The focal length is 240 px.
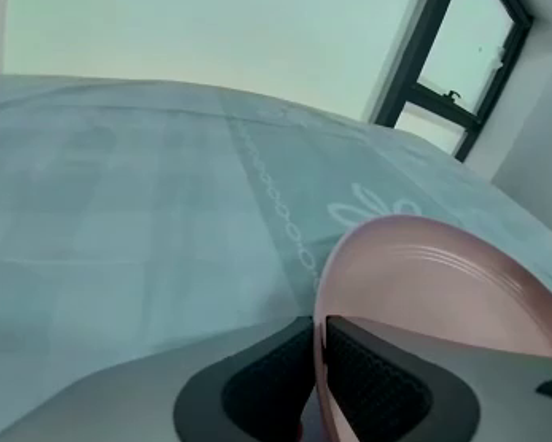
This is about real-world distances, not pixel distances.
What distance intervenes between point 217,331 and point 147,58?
2.977 feet

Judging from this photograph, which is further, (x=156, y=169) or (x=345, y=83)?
(x=345, y=83)

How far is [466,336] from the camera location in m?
0.137

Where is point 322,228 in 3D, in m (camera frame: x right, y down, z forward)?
(0.040, 0.007, 0.206)

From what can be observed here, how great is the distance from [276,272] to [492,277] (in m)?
0.188

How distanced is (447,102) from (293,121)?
1.229 metres

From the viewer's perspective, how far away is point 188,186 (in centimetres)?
21.1

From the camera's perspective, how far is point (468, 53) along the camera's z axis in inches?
34.85

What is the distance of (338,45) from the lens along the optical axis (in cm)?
79.6

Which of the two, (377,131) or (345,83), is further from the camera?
(345,83)

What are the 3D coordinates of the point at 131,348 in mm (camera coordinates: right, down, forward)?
(-71, 62, 105)

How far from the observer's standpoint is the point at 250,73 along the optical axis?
2.648 ft

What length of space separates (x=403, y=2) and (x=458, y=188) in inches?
36.97

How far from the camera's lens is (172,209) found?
0.185 meters

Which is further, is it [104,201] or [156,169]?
[156,169]

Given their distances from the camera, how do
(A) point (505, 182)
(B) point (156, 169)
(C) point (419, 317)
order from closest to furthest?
1. (C) point (419, 317)
2. (B) point (156, 169)
3. (A) point (505, 182)

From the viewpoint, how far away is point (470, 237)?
170 mm

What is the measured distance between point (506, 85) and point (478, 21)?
1.800ft

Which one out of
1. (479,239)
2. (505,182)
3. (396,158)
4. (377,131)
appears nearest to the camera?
(479,239)

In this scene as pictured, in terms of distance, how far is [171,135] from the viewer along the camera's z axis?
0.915ft

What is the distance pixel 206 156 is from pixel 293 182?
3.93 inches

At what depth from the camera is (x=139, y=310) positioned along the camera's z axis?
0.396 ft

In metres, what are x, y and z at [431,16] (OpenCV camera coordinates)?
(0.639, -0.886, 0.677)
